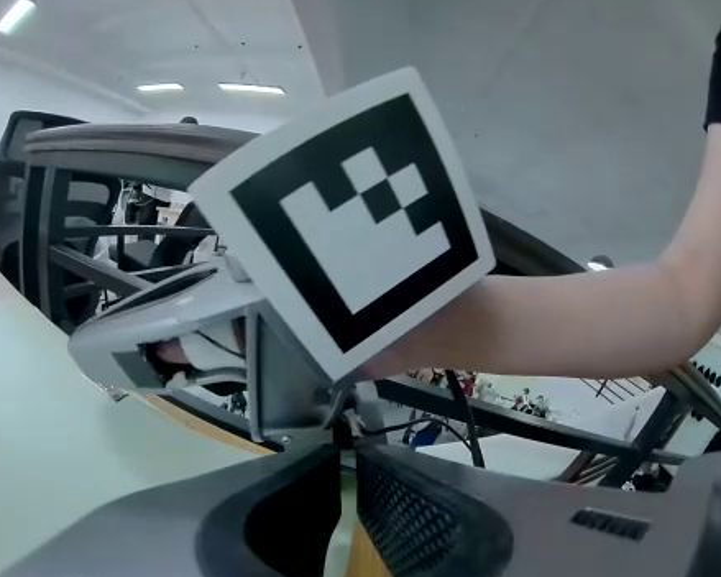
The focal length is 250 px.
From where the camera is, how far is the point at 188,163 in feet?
0.836

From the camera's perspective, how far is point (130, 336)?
0.086 m

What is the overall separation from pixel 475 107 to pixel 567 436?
14.715 feet

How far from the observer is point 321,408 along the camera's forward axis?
3.80 inches

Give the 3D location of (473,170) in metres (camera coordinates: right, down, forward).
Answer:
(2.466, -2.640, 5.059)

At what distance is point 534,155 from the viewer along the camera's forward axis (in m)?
3.665

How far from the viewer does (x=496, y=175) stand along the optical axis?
15.873 ft

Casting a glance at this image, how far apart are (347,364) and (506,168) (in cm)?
580.9

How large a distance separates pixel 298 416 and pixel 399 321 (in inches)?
2.39

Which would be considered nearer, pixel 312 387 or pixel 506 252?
pixel 312 387

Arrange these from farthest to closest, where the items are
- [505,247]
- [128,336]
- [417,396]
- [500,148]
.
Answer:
[500,148] → [417,396] → [505,247] → [128,336]

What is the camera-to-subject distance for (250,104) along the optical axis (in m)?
4.152

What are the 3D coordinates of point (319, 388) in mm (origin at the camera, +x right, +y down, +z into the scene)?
(-17, 41, 95)

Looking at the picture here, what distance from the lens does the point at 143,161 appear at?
0.255 m

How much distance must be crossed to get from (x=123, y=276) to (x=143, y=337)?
1.226 ft

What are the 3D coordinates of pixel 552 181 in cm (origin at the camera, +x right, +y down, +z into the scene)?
(368.7, -216.5, 405.0)

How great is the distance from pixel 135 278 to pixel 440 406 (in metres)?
0.531

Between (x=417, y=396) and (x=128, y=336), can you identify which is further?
(x=417, y=396)

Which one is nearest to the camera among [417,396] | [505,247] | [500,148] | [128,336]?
[128,336]

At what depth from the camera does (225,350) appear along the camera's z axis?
0.096 metres

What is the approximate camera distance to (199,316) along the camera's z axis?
86 mm

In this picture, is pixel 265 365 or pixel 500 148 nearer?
pixel 265 365

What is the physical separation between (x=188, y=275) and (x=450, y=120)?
4.982m
